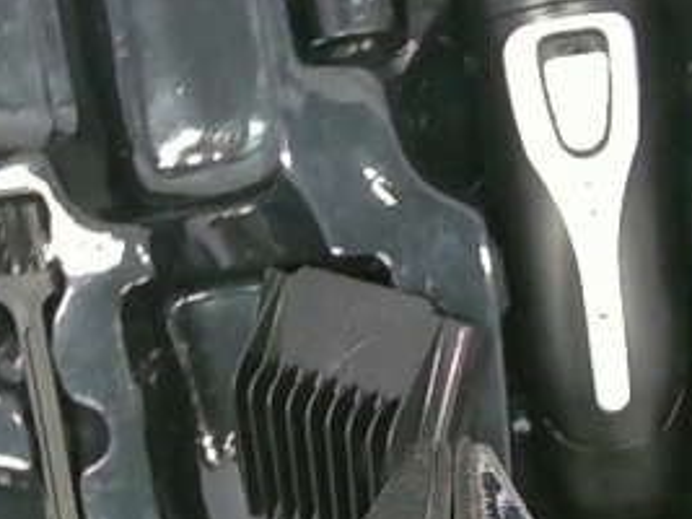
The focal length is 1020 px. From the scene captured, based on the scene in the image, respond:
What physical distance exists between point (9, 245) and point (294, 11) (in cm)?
6.9

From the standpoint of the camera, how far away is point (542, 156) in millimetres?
190

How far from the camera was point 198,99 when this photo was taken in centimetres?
22.8

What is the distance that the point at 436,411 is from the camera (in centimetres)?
18.4

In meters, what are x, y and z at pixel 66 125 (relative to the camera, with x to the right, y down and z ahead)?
(-0.056, -0.026, 0.216)

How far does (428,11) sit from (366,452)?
8.4cm

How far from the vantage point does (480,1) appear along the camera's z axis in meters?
0.19

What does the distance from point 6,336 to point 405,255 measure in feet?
0.26

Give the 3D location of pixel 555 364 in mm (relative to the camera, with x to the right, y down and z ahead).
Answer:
(41, 21, 197)

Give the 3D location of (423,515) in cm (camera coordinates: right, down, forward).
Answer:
(0.8, 2.8, 11.0)

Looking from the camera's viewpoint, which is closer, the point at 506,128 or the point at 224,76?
the point at 506,128

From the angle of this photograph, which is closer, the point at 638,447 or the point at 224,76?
the point at 638,447

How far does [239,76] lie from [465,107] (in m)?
0.05

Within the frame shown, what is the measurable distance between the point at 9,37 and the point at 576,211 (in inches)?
5.25

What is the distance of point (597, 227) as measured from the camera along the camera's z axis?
7.45 inches

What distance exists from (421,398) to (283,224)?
4.3 centimetres

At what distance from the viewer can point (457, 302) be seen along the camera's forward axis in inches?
7.55

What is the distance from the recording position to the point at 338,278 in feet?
0.64

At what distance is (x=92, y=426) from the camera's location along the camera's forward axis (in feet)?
0.66

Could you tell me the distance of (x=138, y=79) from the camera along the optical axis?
9.03 inches
